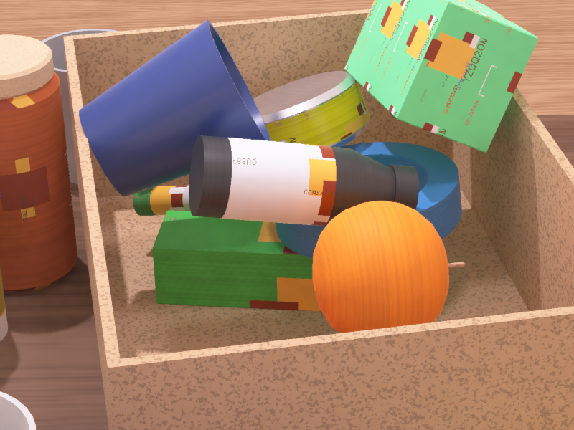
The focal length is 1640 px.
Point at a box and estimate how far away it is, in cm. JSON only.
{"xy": [442, 65], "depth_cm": 92.0}
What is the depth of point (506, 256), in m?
1.009
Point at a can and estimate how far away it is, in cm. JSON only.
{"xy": [315, 110], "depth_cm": 98.8}
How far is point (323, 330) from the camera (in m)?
0.959
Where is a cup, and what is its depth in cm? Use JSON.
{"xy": [170, 112], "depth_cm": 91.1}
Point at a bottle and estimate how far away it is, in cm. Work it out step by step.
Location: (290, 180)
Endpoints: (189, 175), (418, 194)
Span in pixels = sqrt((418 - 189)^2 + (194 - 175)^2) = 230 px
Physical span ≈ 12.6 cm
Distance from the camera = focal length * physical span / span in pixels = 1640 * 12.6 / 230 = 89.8 cm
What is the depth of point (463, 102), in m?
0.929
